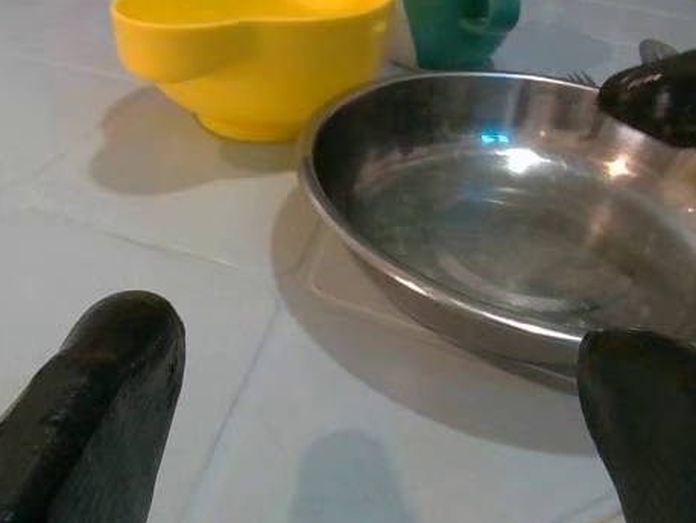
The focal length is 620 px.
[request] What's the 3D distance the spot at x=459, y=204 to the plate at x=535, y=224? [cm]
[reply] ~2.8 cm
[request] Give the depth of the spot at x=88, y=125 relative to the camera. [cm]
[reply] ~27.1 cm
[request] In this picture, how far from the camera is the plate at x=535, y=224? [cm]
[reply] ~22.2 cm
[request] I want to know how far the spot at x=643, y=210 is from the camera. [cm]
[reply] ~22.5 cm
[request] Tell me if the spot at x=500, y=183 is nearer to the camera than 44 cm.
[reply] Yes
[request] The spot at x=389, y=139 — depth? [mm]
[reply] ~238 mm
